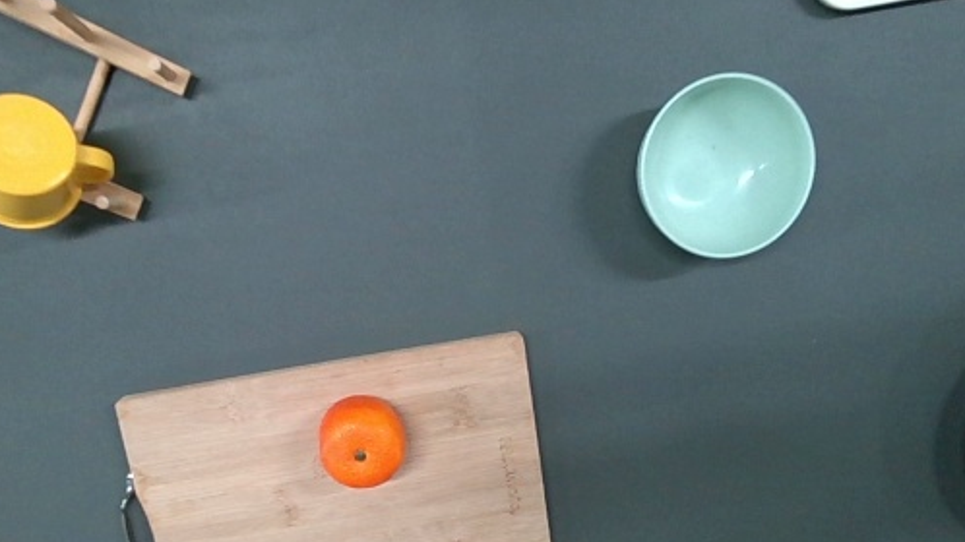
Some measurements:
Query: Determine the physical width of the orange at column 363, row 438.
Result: 6cm
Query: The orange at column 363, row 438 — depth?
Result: 56cm
